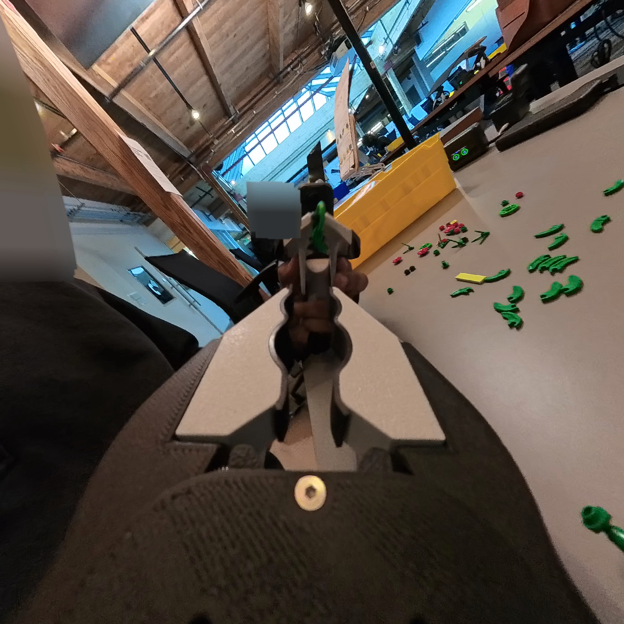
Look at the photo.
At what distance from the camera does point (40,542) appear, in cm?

Approximately 14.6 centimetres.

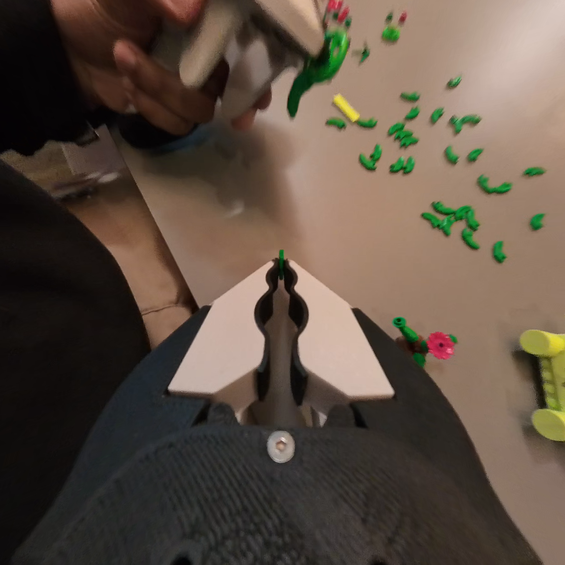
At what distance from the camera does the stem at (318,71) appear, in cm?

Approximately 9.9 centimetres.

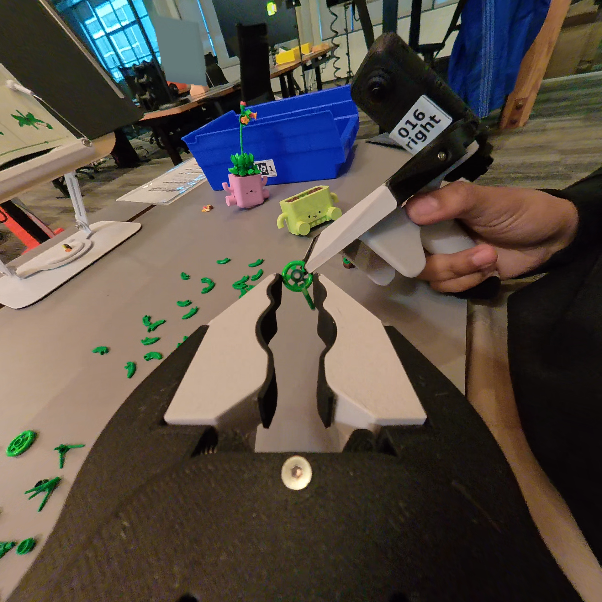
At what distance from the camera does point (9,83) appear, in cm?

Approximately 32.6 centimetres.

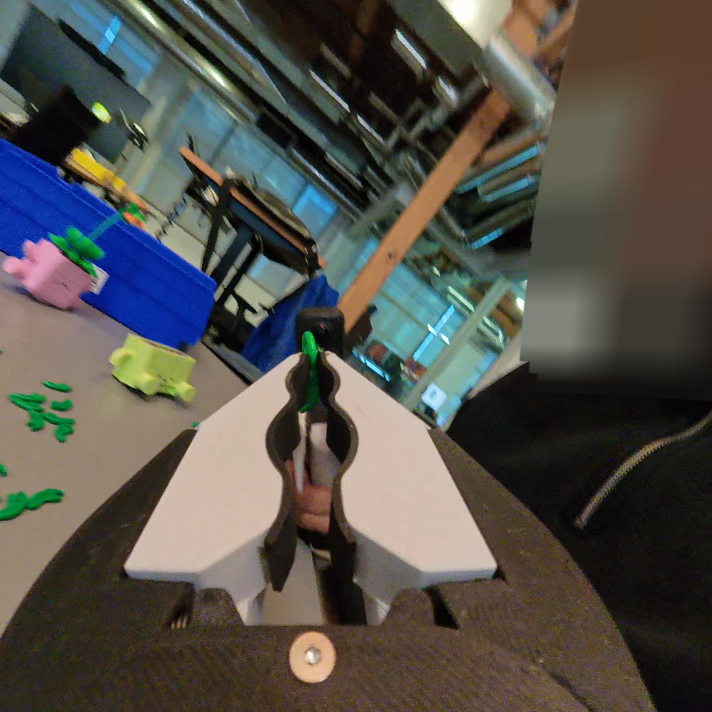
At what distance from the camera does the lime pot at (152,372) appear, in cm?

Approximately 33.4 centimetres.

